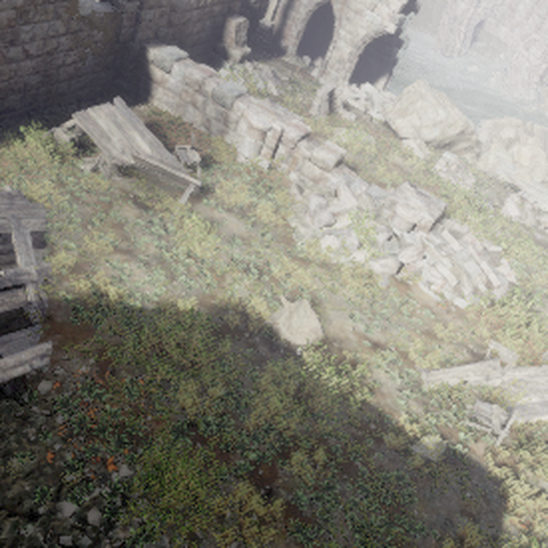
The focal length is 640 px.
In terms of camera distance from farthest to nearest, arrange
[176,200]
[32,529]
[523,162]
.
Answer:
[523,162]
[176,200]
[32,529]

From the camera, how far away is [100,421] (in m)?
9.96

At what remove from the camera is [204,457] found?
33.0 feet

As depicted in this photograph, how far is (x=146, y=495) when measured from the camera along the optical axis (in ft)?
30.7

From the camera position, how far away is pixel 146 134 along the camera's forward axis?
16160 millimetres

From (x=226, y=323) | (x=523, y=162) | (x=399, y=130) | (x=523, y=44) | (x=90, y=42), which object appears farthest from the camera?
(x=523, y=44)

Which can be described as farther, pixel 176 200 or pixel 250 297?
pixel 176 200

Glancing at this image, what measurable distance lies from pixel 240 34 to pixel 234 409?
15807 millimetres

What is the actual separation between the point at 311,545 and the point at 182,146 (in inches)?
397

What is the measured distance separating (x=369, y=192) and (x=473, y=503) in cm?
850

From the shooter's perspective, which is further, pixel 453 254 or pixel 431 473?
pixel 453 254

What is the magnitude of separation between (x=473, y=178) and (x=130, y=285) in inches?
516

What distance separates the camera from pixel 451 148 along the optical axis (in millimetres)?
23526

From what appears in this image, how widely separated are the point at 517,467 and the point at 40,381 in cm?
825

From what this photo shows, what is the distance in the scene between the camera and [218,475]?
9.86 m

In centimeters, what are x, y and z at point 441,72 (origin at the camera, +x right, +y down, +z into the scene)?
(1097, -1340, 4131)

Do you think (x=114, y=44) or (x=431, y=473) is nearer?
(x=431, y=473)

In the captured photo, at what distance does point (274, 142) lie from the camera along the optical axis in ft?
56.4

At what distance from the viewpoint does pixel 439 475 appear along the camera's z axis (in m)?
11.0

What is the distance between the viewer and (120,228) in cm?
1387

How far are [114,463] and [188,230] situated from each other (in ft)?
20.1

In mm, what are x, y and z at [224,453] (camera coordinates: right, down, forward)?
(-801, 2735, 10270)

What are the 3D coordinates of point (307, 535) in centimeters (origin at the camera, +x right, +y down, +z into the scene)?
(46, 366, 958)
